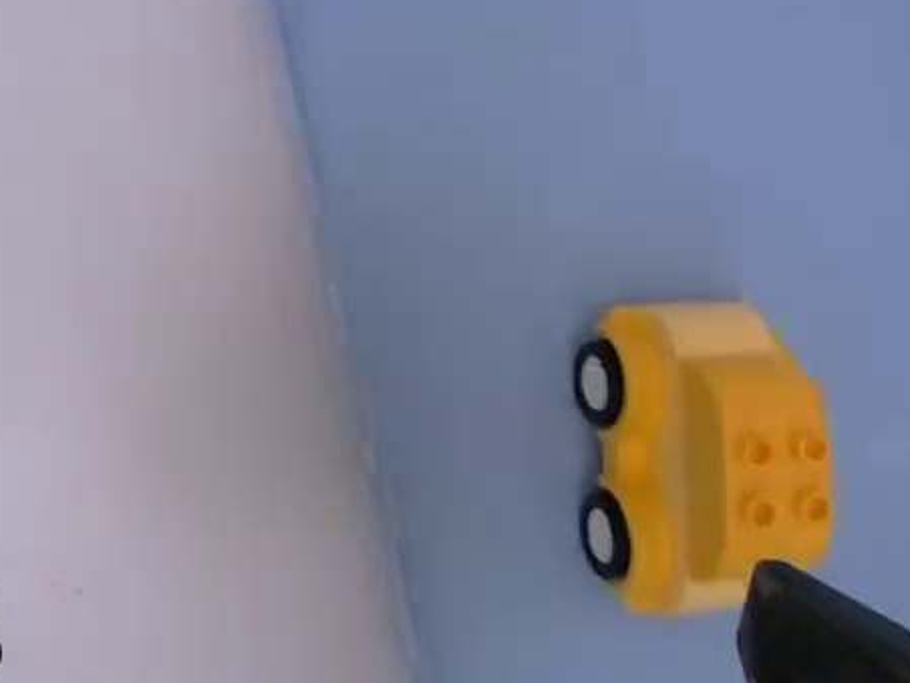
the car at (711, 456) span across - 6.2 cm
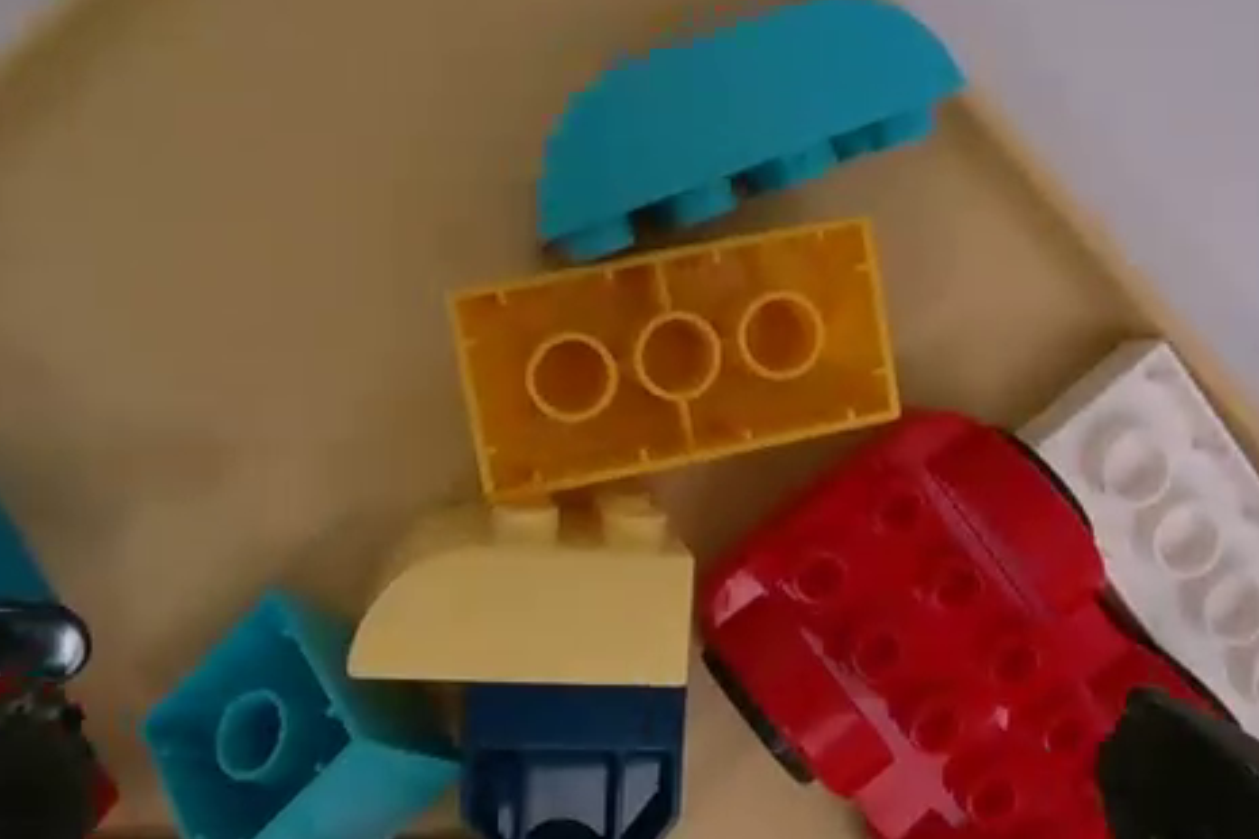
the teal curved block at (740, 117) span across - 2.5 cm
